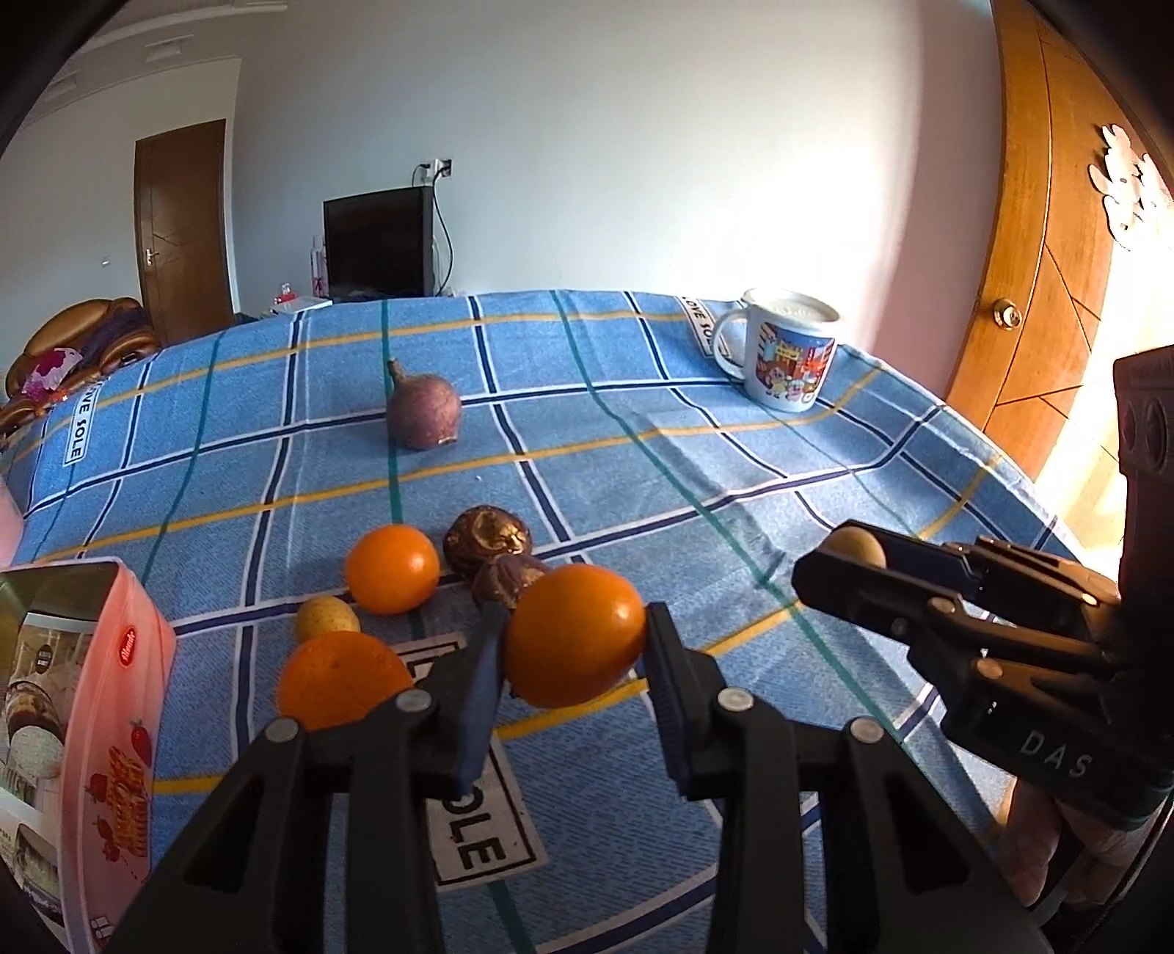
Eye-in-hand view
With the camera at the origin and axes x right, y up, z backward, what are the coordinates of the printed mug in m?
(0.182, 0.129, -0.334)

